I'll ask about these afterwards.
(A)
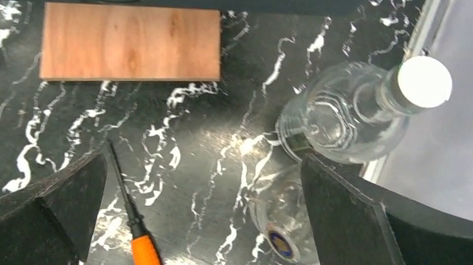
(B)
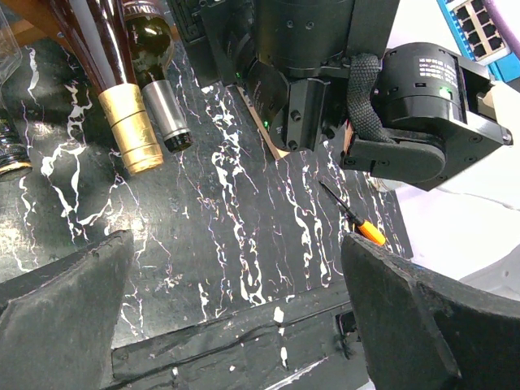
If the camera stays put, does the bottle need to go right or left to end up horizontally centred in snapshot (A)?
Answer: left
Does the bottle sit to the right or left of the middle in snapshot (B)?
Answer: left
